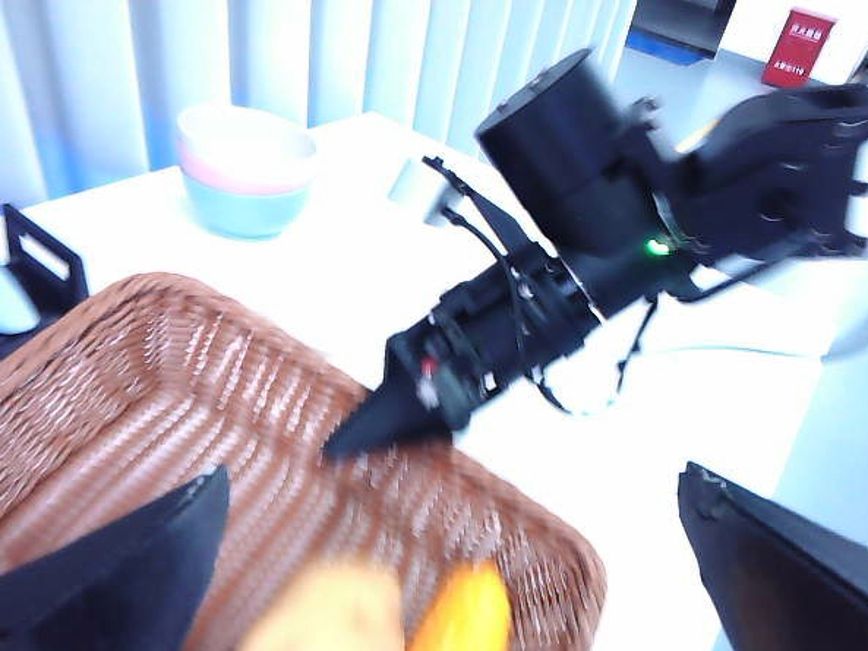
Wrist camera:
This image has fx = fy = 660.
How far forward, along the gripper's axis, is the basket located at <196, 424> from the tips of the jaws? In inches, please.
10.9 inches.

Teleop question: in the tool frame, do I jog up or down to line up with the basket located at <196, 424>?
Down.

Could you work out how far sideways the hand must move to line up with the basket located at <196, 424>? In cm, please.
Left by 16.9 centimeters.

